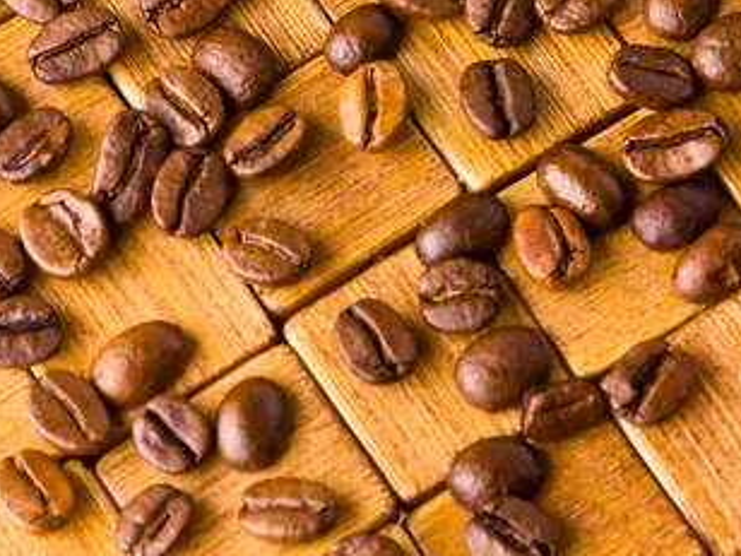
Measure the scattered coffee bean at pixel (140, 362) to the roasted coffee bean at pixel (128, 164), straight line. Give it in meters.
=> 0.020m
From the camera, how far is point (236, 352)?
a. 0.155m
b. 0.318m
c. 1.334m
d. 0.651m
=> b
Estimate how far from the lens the roasted coffee bean at pixel (128, 164) is.
a. 0.516m
b. 0.322m
c. 0.201m
=> b
